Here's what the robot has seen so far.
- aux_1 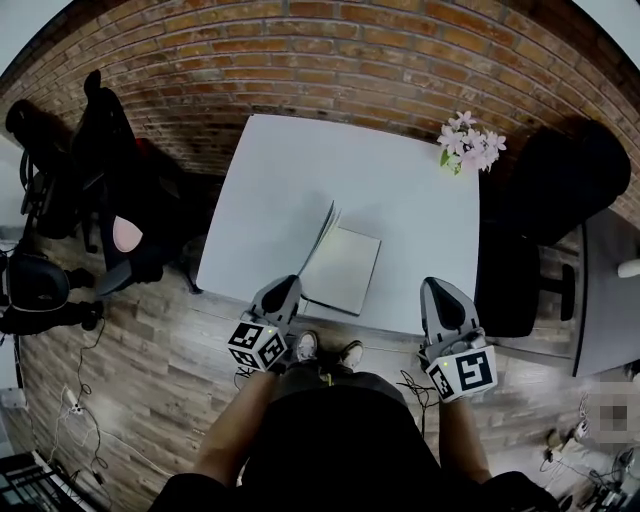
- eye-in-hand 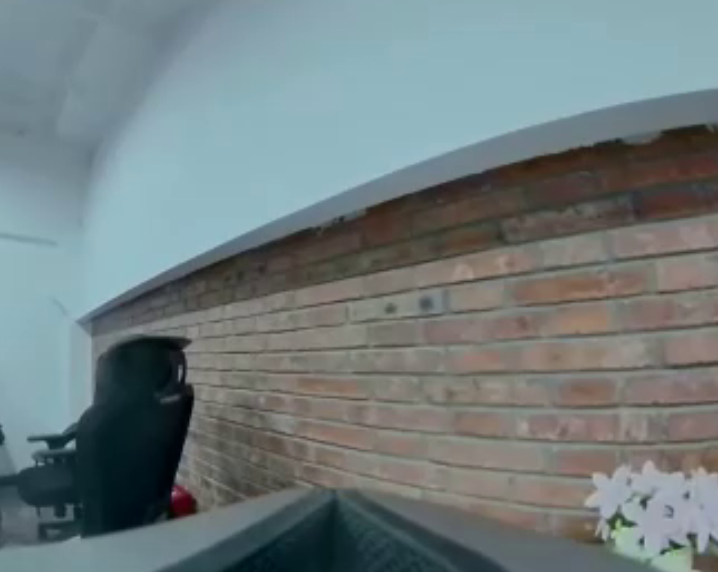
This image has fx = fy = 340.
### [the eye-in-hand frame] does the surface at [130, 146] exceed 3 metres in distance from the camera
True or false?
False

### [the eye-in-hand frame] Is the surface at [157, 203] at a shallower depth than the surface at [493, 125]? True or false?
False

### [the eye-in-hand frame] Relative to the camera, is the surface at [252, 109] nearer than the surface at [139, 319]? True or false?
True

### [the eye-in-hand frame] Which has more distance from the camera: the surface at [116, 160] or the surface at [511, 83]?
surface at [116, 160]

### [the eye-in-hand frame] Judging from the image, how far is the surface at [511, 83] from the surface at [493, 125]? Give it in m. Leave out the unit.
0.08

